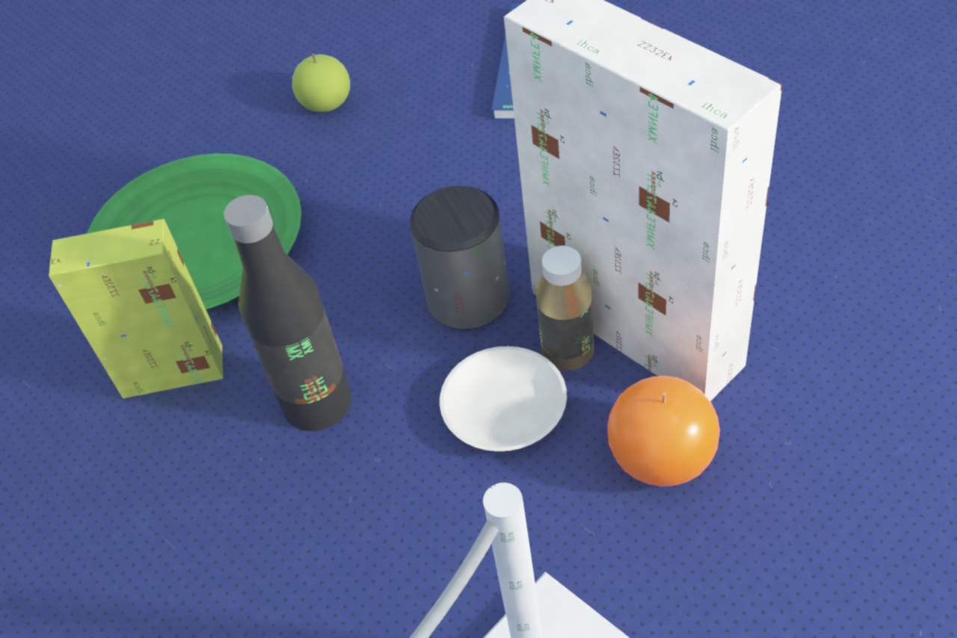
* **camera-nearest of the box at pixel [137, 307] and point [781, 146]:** box at pixel [137, 307]
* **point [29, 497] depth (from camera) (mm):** 929
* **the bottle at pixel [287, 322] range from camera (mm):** 833
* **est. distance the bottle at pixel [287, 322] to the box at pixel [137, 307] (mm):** 146
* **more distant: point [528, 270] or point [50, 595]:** point [528, 270]
